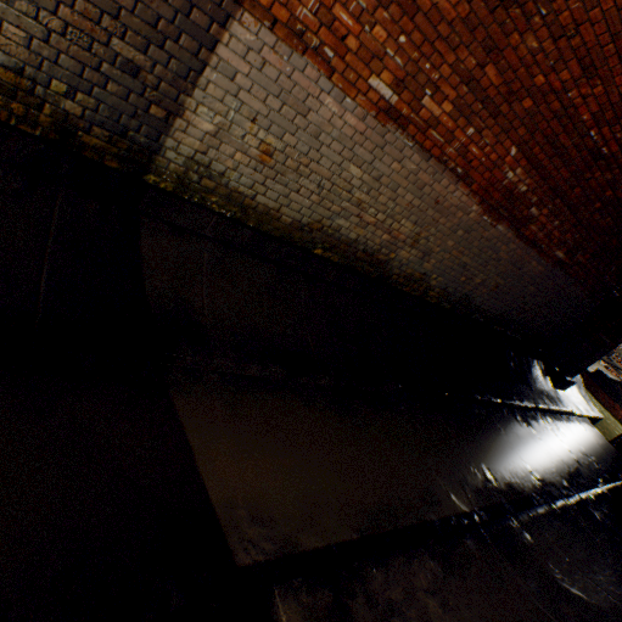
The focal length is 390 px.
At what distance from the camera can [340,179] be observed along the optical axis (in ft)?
13.8

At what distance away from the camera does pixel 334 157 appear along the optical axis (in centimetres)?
399

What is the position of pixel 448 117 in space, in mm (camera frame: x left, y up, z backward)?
(-1437, 2022, -4087)

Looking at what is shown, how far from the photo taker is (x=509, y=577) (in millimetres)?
3396

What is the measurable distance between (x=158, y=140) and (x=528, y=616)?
16.2 feet

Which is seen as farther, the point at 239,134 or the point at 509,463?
the point at 509,463

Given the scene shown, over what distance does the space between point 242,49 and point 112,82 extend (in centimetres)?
101

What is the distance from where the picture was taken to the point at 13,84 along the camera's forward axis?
2.73 metres

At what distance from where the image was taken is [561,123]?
14.7 ft

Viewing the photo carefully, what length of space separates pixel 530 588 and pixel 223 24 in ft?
17.3

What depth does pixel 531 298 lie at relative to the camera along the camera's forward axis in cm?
769

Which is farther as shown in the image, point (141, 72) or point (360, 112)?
point (360, 112)

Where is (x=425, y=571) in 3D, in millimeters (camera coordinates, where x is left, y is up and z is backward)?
(-860, -1963, -2905)

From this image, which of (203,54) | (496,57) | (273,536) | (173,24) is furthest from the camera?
(496,57)

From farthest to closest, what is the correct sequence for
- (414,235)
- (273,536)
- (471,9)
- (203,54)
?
(414,235), (471,9), (203,54), (273,536)

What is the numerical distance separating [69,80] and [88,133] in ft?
1.20

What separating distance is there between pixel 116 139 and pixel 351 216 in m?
2.51

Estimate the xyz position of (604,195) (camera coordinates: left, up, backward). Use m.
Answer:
(-4.37, 1.72, -5.79)

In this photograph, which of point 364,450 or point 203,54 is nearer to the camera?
point 203,54

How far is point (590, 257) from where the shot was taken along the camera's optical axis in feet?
23.8

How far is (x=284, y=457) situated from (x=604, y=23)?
4.65 meters

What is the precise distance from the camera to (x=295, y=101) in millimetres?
3462

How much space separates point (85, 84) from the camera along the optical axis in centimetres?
287
